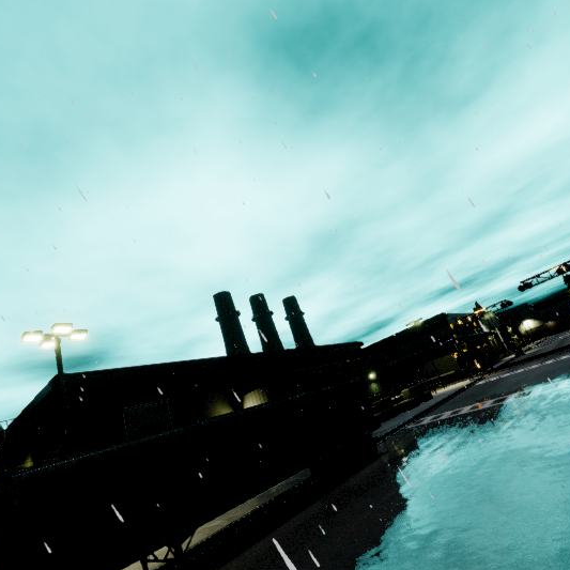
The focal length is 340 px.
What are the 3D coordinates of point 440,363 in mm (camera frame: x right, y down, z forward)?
(24128, 12525, 51571)

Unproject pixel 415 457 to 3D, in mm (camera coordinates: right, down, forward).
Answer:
(5597, 7461, 13965)

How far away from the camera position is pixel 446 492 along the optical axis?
882 centimetres

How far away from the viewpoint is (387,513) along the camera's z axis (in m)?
8.79

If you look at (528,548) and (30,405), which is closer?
(528,548)

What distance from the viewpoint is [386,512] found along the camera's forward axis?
8.89 meters

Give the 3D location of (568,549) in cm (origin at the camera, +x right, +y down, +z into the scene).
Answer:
(435, 408, 484)

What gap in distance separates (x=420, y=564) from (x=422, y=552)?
43 centimetres

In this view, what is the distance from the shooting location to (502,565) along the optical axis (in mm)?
5016

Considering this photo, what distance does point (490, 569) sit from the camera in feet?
16.4

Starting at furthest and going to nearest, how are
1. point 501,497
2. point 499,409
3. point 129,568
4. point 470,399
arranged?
point 470,399 → point 499,409 → point 129,568 → point 501,497

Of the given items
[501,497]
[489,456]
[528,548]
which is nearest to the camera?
[528,548]

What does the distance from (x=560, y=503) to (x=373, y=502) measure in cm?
534

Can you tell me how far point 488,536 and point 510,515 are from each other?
2.77 feet

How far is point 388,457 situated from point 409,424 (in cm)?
962

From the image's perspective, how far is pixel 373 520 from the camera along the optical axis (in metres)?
8.68

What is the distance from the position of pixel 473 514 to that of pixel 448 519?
54 cm

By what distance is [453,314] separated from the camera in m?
61.1

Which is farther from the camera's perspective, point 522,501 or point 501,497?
point 501,497

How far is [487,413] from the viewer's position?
712 inches

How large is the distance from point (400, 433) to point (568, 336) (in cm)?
8075

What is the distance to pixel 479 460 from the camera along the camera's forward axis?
10.5m

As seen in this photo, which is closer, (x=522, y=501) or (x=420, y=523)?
(x=522, y=501)
